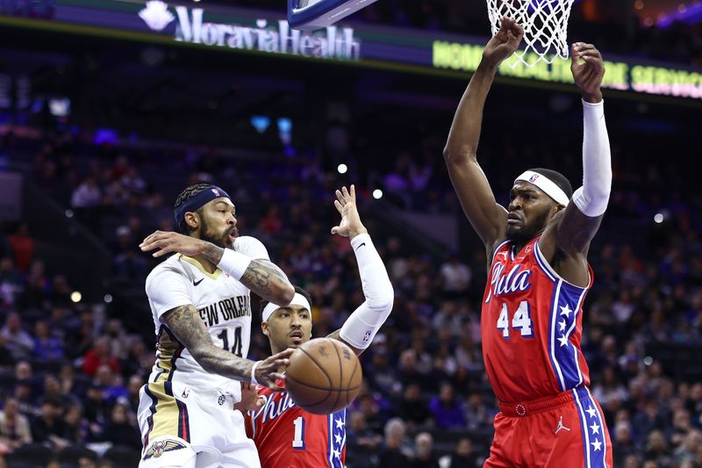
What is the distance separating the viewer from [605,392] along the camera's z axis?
16.8 m

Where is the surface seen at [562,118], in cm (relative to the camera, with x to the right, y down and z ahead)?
(595, -323, 3012)

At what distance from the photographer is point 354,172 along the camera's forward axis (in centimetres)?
2483

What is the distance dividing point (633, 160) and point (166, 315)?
2745cm

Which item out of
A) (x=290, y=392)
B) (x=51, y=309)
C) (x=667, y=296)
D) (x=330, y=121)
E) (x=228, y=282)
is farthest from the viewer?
(x=330, y=121)

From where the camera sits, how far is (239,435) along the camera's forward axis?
19.6 ft

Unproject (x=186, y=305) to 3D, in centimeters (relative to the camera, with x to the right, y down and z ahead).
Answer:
(-87, 38, 568)

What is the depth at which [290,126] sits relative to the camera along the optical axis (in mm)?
31375

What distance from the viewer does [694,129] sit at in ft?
102

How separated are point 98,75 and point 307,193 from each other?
24.7 ft

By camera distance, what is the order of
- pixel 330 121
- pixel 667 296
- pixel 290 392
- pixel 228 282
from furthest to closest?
pixel 330 121, pixel 667 296, pixel 228 282, pixel 290 392

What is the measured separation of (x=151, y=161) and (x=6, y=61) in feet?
23.1

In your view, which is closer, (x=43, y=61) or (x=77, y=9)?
(x=77, y=9)

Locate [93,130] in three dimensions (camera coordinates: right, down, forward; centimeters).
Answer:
(-613, -246, 2553)

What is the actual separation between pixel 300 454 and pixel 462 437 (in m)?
8.37

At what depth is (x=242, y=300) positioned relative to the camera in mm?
6078

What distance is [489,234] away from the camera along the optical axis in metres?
6.30

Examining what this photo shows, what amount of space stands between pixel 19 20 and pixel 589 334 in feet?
36.8

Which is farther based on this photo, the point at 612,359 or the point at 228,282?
the point at 612,359

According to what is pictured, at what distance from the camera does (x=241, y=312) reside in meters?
6.07

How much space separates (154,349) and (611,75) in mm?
11760

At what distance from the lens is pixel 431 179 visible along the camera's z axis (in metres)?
27.3

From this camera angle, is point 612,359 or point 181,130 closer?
point 612,359
